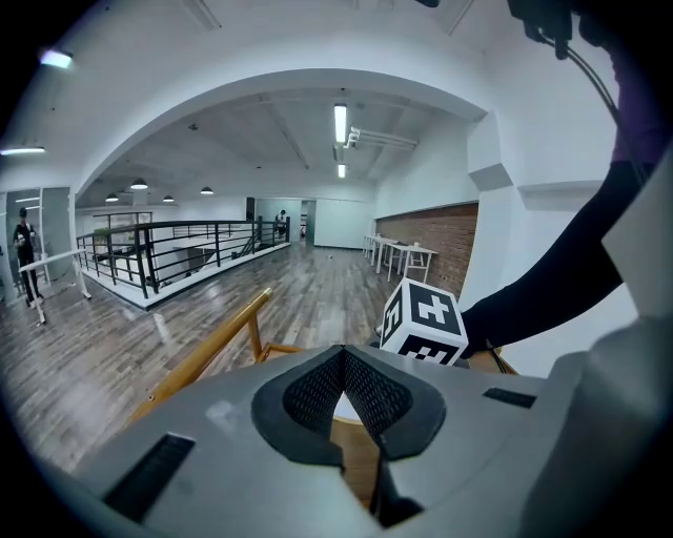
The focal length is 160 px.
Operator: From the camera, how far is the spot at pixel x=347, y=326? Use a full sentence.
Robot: The spot at pixel x=347, y=326 is at a depth of 1.565 m.
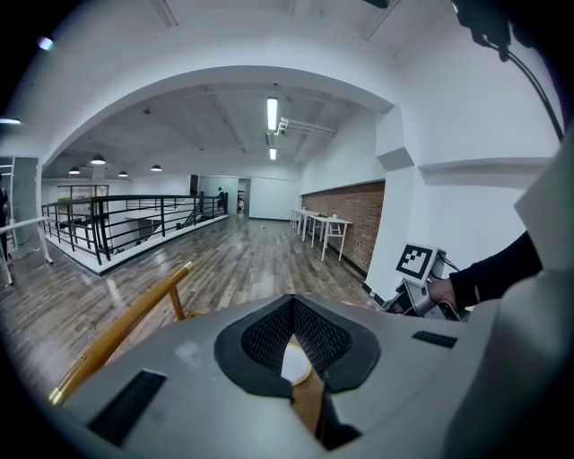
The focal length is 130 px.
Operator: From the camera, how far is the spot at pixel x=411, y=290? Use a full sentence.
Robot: The spot at pixel x=411, y=290 is at a depth of 0.161 m.
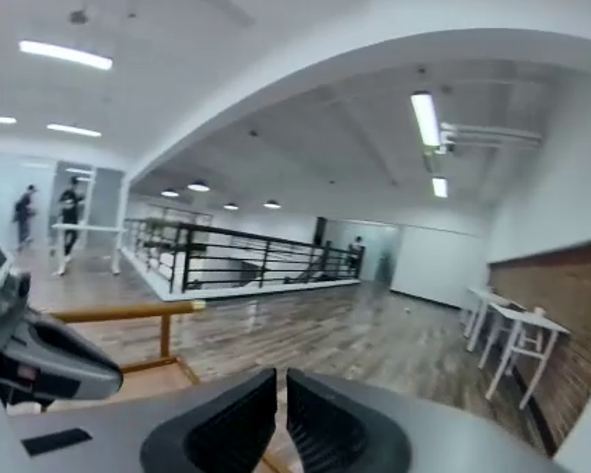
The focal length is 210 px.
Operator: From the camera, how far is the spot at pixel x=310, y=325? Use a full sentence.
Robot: The spot at pixel x=310, y=325 is at a depth of 2.454 m.
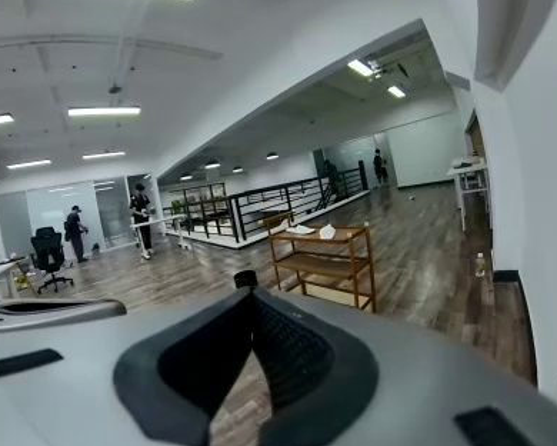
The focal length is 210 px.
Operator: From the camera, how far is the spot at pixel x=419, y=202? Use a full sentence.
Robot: The spot at pixel x=419, y=202 is at a depth of 4.516 m.
